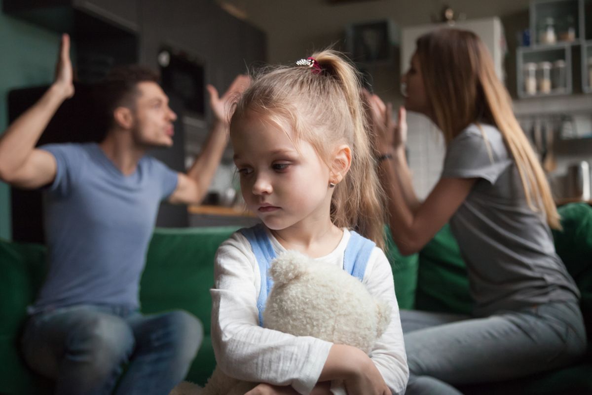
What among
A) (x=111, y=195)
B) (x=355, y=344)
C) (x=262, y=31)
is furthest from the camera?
(x=262, y=31)

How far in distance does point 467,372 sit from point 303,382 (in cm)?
70

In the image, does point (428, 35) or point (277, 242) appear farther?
point (428, 35)

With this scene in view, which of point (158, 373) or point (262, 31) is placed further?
point (262, 31)

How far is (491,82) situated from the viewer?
143cm

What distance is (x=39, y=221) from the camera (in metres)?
2.87

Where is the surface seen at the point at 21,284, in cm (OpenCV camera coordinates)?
(-84, 26, 176)

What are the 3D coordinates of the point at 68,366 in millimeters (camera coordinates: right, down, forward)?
(-575, 427, 1455)

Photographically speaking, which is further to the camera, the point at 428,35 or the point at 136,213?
the point at 136,213

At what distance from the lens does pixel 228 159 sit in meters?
5.14

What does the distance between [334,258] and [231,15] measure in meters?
4.47

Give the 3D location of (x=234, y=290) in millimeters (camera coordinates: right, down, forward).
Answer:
(-77, 116, 720)

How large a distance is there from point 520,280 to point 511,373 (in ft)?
0.70

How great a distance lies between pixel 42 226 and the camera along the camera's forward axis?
2811mm

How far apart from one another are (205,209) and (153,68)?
37.5 inches

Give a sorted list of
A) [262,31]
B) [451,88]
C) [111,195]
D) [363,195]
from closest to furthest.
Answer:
[363,195], [451,88], [111,195], [262,31]

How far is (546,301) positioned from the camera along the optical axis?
130cm

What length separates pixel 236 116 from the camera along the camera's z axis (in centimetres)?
79

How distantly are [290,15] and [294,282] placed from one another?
5226 millimetres

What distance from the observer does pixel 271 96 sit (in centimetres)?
78

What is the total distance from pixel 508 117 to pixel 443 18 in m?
3.86

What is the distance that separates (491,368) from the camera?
1.24 metres

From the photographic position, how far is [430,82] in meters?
1.46
